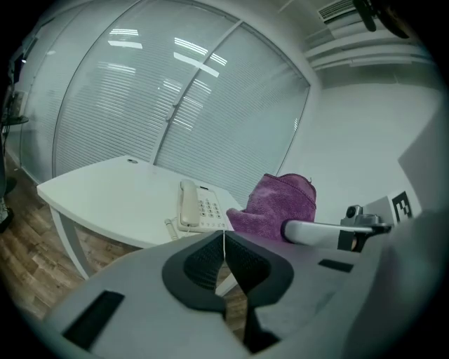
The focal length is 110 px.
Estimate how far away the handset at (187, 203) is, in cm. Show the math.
True span ≈ 5.8 cm
Opposite edges: (178, 203), (197, 203)
Span in the image = 197 - 178 = 19 px
Distance = focal length * true span / span in the image = 110 * 5.8 / 19 = 33.6 cm
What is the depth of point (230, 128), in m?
0.767
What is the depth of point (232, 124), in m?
0.760
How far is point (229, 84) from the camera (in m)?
0.649
